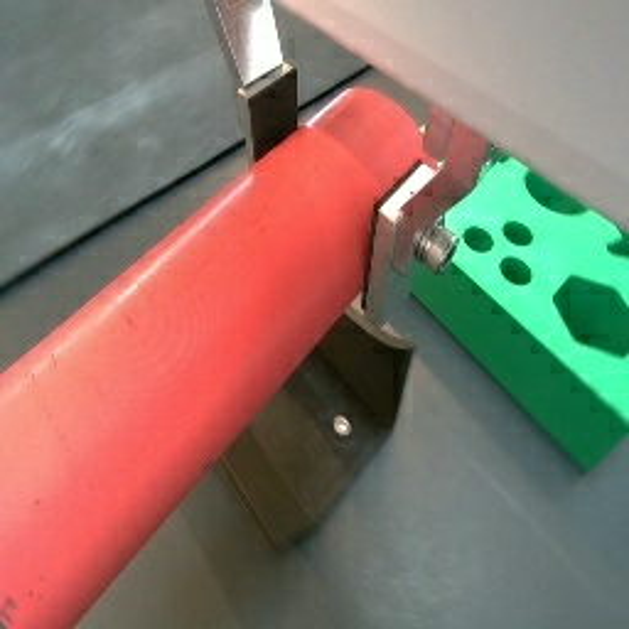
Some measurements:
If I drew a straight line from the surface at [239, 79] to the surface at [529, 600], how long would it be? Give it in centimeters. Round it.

25 cm

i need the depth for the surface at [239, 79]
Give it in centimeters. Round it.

14 cm

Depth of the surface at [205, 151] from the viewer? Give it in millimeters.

408 mm

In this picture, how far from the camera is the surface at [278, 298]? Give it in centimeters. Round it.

12 cm

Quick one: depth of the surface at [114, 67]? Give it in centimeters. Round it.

38 cm

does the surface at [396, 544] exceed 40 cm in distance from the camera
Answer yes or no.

no

